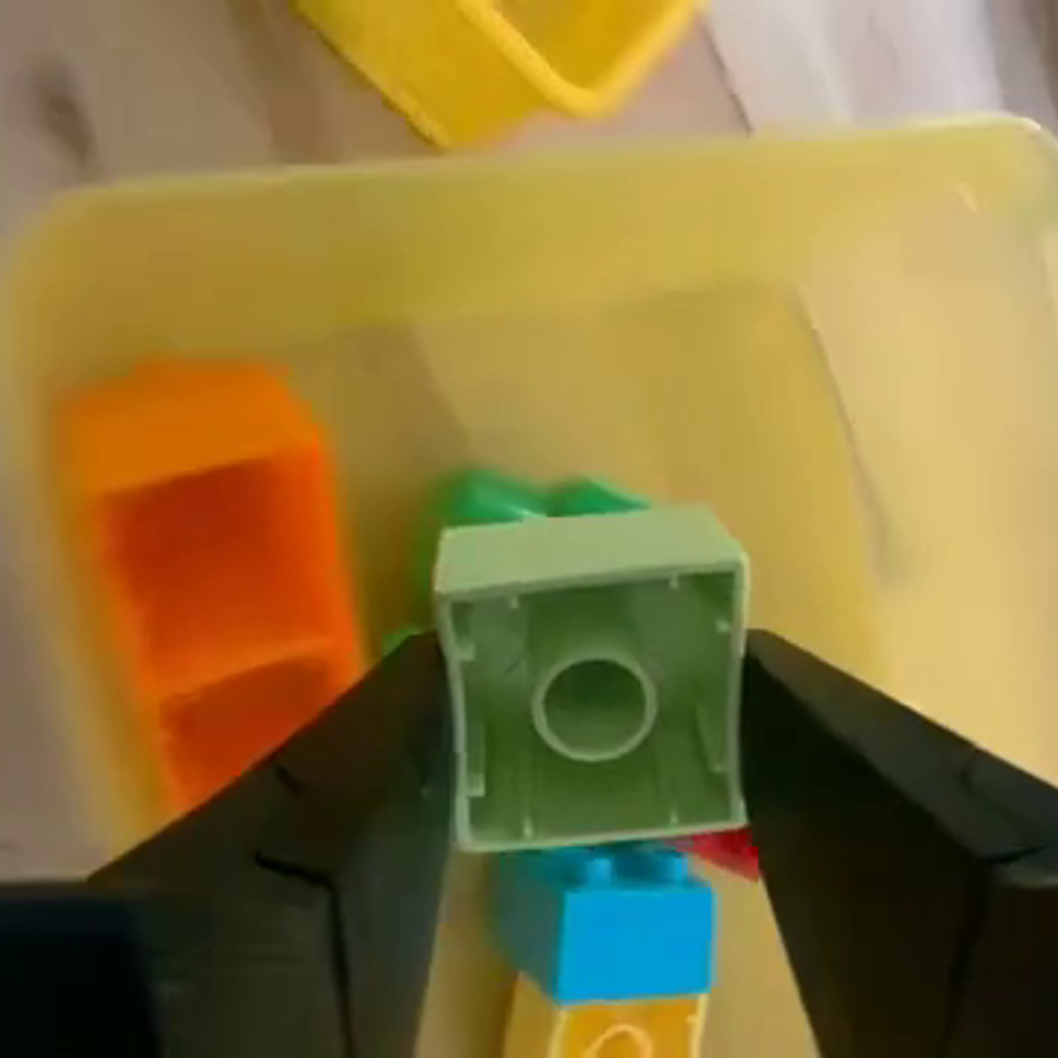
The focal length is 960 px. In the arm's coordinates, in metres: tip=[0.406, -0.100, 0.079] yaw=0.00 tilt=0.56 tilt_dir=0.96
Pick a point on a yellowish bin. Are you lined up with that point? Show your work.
Yellowish bin: pixel (774, 327)
Going straight down, the gripper lands at: (613, 690)
Offset right in the image ~ 0.085 m
Offset up in the image ~ 0.078 m
Image right, in the arm's axes = (cos(yaw), sin(yaw)) = (cos(0.00), sin(0.00)) = (1.000, 0.000)
Image up, in the arm's axes = (-sin(yaw), cos(yaw)) = (0.000, 1.000)
Move = offset right * image right + offset up * image up = 0.085 * (1.000, 0.000) + 0.078 * (0.000, 1.000) = (0.085, 0.078) m
Goal = tip + move = (0.406, -0.100) + (0.085, 0.078) = (0.491, -0.022) m
Distance to move = sqrt(0.085**2 + 0.078**2) = 0.115 m
Lined up (within 0.02 m)? 0.115 >= 0.02, so no
